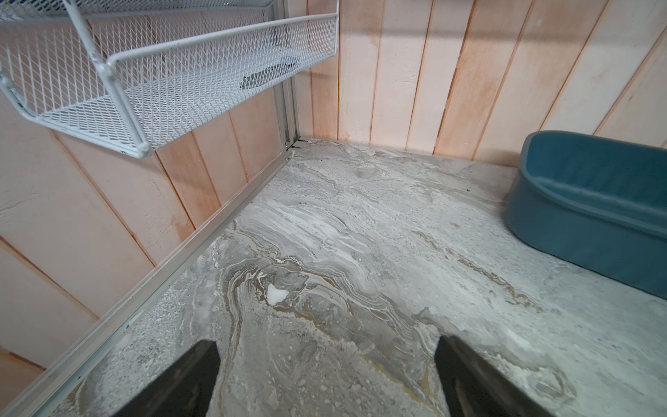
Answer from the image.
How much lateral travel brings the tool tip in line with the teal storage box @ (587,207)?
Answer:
0.222 metres to the right
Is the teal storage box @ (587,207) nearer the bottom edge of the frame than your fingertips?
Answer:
no
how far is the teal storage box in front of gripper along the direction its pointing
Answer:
approx. 0.117 metres
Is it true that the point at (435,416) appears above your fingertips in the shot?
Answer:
no
